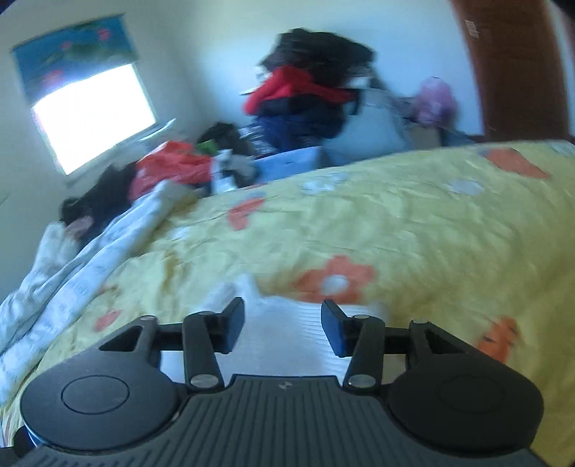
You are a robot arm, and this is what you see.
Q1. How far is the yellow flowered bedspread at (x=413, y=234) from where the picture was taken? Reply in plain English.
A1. The camera depth at the yellow flowered bedspread at (x=413, y=234) is 32.8 centimeters.

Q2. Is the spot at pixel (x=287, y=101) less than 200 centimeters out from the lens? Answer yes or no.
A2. yes

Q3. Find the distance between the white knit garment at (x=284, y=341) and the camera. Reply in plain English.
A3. The depth of the white knit garment at (x=284, y=341) is 22.8 centimeters.

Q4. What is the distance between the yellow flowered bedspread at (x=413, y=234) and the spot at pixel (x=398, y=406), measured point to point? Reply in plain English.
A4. From the yellow flowered bedspread at (x=413, y=234) to the spot at pixel (x=398, y=406) it is 31.9 centimeters.

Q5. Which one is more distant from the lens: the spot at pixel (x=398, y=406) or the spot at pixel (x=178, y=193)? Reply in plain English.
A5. Measured from the camera, the farther of the spot at pixel (x=398, y=406) and the spot at pixel (x=178, y=193) is the spot at pixel (x=178, y=193).

